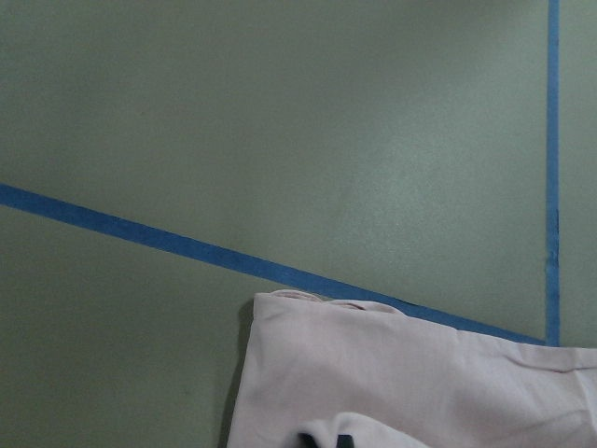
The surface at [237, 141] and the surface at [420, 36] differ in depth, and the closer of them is the surface at [237, 141].
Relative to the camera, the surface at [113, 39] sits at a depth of 25 cm.
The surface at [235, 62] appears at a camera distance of 26 cm.
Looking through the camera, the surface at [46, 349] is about 19 cm away.
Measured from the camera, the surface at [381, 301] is 24 cm away.
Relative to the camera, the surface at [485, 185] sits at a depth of 28 cm.
